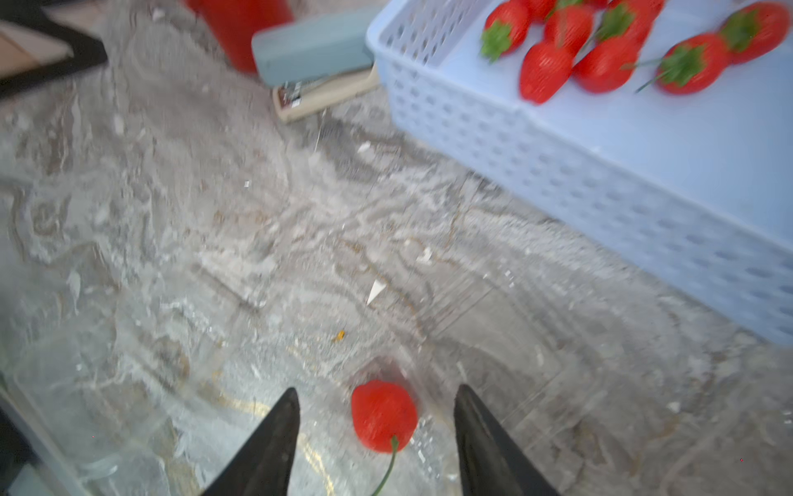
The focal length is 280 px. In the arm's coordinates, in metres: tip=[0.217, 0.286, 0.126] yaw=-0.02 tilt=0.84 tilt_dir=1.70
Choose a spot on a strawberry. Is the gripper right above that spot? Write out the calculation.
Strawberry: pixel (383, 412)
Where the gripper would land: (407, 378)
Gap right in the image ≈ -0.013 m
Gap up in the image ≈ -0.016 m
Image right, in the arm's axes = (cos(yaw), sin(yaw)) = (cos(-0.02), sin(-0.02)) = (1.000, -0.020)
Image up, in the arm's axes = (-sin(yaw), cos(yaw)) = (0.020, 1.000)
Move = gap right × image right + gap up × image up = -0.013 × (1.000, -0.020) + (-0.016) × (0.020, 1.000) = (-0.013, -0.016) m
Target = tip + move = (0.217, 0.286) + (-0.013, -0.016) = (0.204, 0.270) m
Length of the move = √((-0.013)² + (-0.016)²) = 0.021 m
Lined up (within 0.02 m)? 0.021 ≥ 0.02, so no
